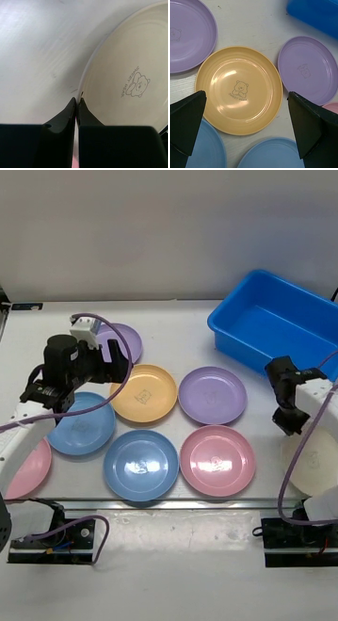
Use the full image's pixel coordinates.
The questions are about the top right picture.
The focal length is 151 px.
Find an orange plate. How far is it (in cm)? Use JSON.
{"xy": [239, 89], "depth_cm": 35.0}
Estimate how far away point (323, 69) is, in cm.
44.6
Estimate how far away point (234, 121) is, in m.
0.325
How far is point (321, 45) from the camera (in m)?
0.445
